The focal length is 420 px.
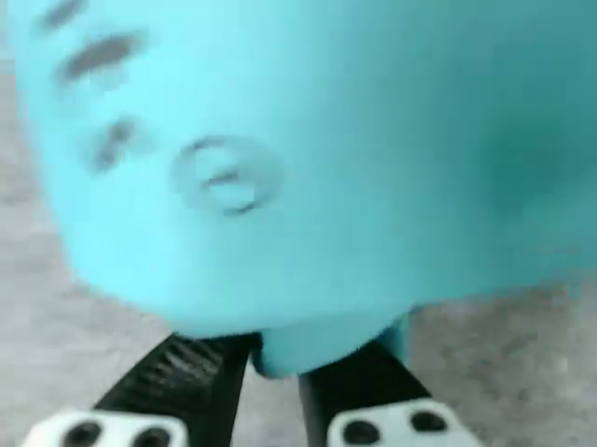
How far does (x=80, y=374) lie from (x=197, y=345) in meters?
0.064

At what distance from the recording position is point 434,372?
0.465ft

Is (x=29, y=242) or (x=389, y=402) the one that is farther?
(x=29, y=242)

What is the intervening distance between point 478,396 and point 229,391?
9.5cm

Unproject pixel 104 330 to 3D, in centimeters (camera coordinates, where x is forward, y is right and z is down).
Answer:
(13.3, -5.8, 3.4)

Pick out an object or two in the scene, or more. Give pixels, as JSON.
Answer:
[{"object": "teal shirt", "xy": [308, 167]}]

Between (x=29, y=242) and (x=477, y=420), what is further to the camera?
(x=477, y=420)

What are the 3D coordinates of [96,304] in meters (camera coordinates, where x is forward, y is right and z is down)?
(0.130, -0.059, 0.026)

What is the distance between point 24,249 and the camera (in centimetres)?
12.4

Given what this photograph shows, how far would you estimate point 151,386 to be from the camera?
8.6 centimetres

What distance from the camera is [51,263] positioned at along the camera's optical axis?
0.126m

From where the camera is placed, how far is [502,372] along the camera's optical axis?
0.143 meters

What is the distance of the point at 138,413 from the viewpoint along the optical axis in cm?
7.8

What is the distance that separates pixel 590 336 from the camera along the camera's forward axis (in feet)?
0.460

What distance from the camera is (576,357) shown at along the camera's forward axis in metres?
0.143

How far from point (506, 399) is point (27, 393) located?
0.162 metres

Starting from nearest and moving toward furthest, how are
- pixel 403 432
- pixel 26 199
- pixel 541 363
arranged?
pixel 403 432, pixel 26 199, pixel 541 363
